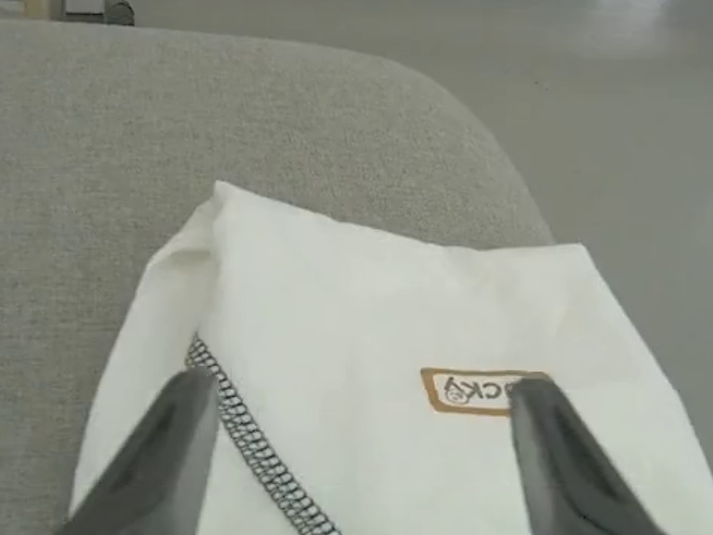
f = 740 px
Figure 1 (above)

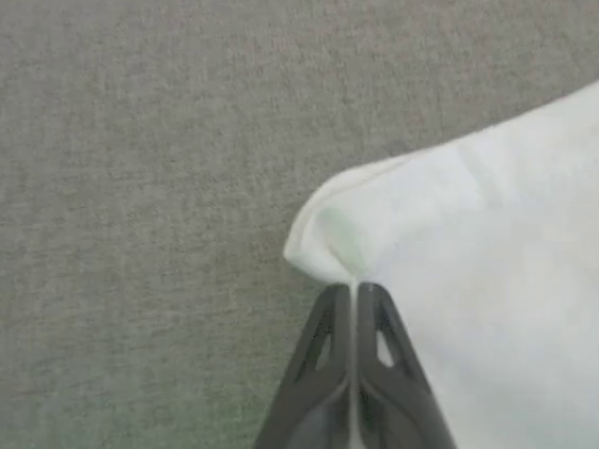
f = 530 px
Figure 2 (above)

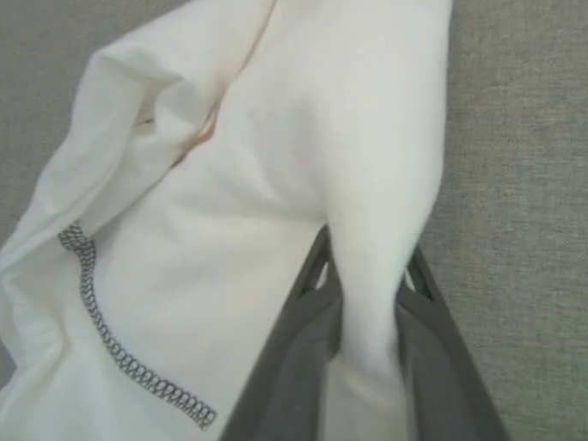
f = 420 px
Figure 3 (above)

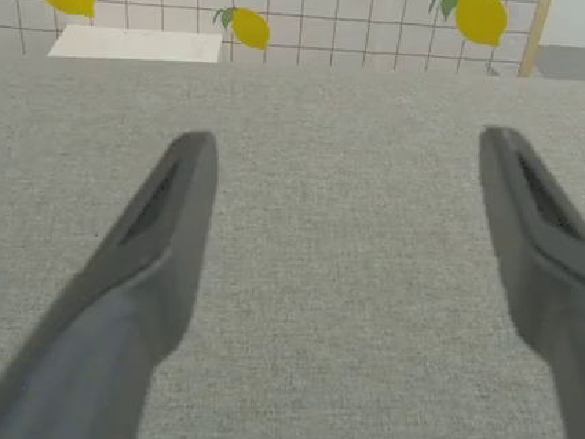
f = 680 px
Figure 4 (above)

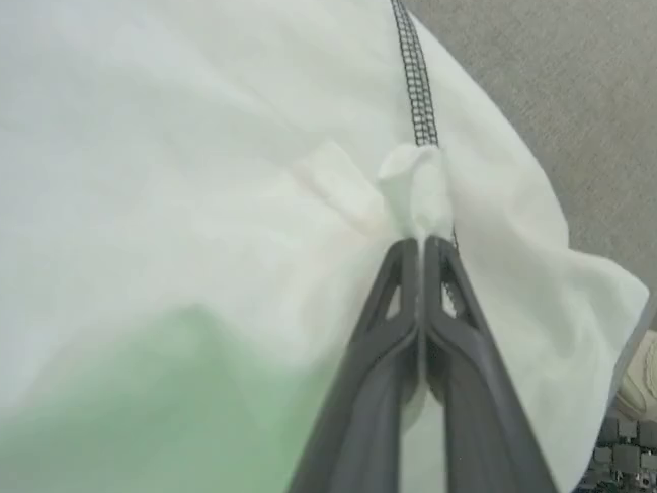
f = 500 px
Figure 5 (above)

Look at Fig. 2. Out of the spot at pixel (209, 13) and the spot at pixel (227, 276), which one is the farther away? The spot at pixel (209, 13) is further away.
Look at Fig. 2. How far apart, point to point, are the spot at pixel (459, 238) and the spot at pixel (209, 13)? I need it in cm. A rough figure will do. ~10 cm
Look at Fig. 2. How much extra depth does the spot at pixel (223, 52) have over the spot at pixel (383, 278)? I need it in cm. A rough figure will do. Approximately 3 cm.
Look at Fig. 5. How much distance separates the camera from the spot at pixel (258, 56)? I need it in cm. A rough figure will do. Estimated at 18 cm.
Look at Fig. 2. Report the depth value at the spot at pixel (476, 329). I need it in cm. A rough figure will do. 11 cm.
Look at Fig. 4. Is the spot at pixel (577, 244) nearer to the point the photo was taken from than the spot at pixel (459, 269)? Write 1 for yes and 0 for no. 1
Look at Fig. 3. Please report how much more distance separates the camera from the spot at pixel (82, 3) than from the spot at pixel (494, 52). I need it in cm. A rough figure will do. Close to 12 cm.
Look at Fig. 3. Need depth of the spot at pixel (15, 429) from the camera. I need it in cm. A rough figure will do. It's 16 cm away.
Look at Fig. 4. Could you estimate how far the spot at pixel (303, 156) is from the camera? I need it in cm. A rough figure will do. I'd say 38 cm.
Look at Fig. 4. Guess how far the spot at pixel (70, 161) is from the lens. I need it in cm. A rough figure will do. The camera is 37 cm from the spot at pixel (70, 161).
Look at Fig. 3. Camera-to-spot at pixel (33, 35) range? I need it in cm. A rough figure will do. Its depth is about 28 cm.
